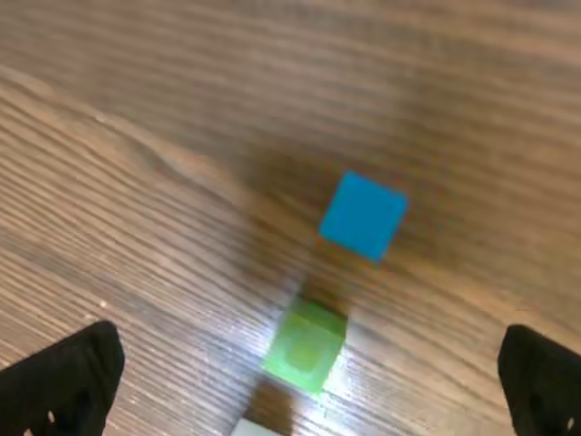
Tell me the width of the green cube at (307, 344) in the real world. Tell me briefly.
roughly 2.5 cm

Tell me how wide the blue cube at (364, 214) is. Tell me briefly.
About 2.6 cm.

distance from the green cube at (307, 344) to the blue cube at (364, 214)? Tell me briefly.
Estimated: 5.4 cm.

